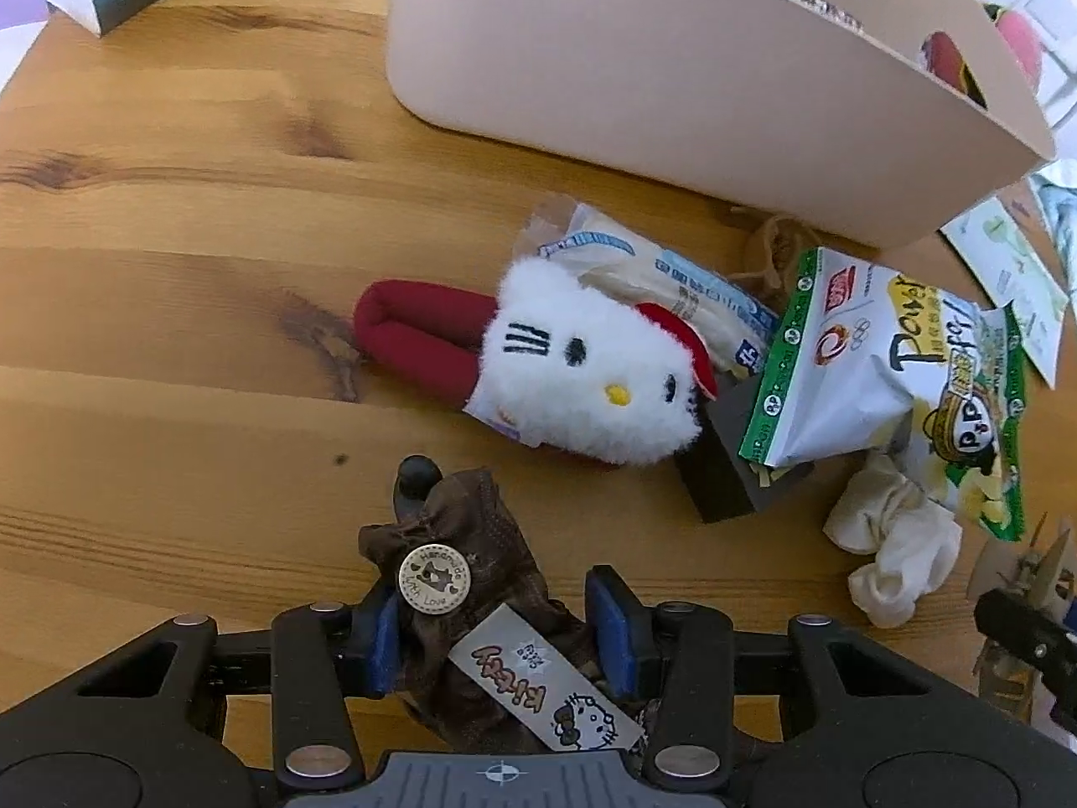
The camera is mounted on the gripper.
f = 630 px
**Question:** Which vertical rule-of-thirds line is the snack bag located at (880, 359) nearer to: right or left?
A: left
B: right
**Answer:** B: right

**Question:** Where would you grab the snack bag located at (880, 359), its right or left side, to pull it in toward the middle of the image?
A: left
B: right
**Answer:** A: left

